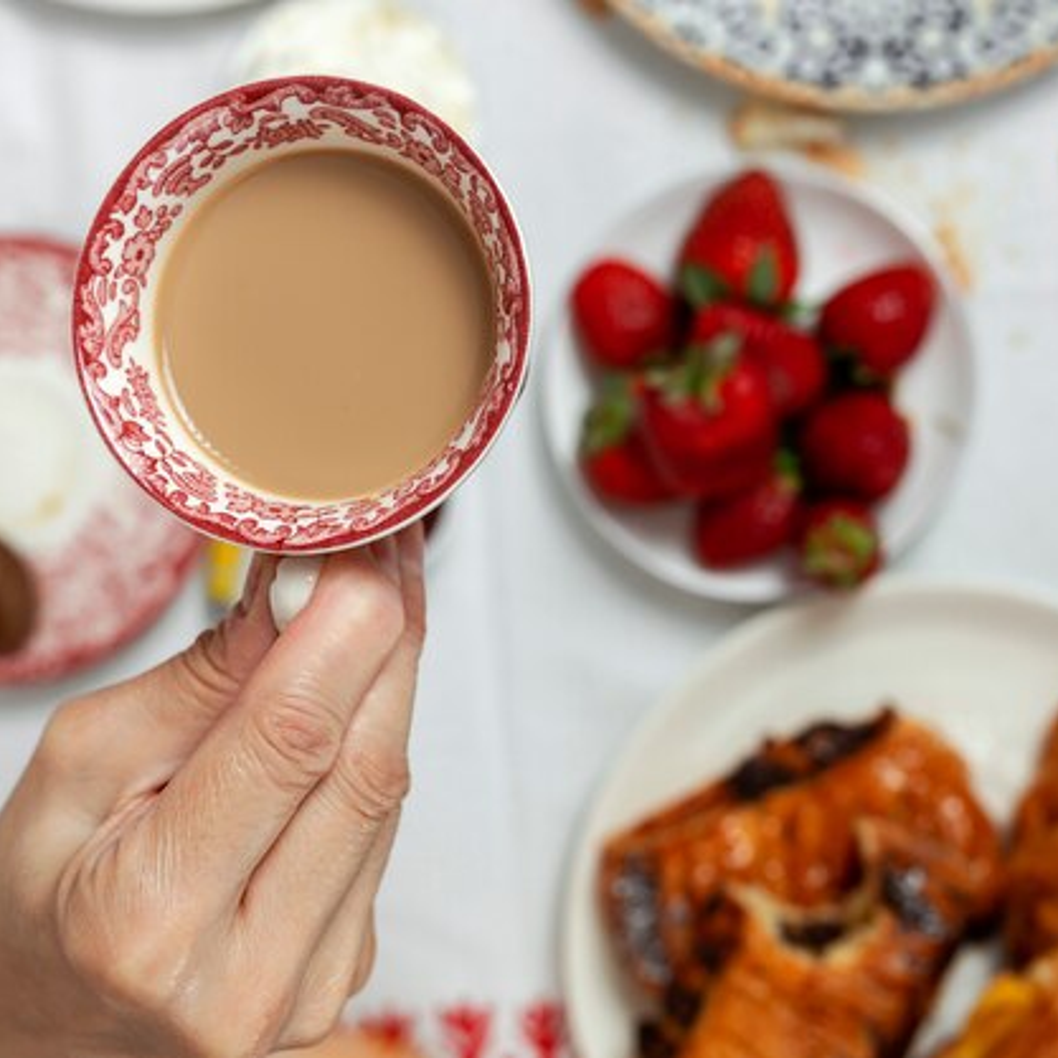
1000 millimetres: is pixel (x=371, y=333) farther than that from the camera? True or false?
false

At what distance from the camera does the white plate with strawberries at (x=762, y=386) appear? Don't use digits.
seven hundred twenty-nine millimetres

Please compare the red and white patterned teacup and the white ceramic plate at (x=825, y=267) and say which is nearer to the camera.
the red and white patterned teacup

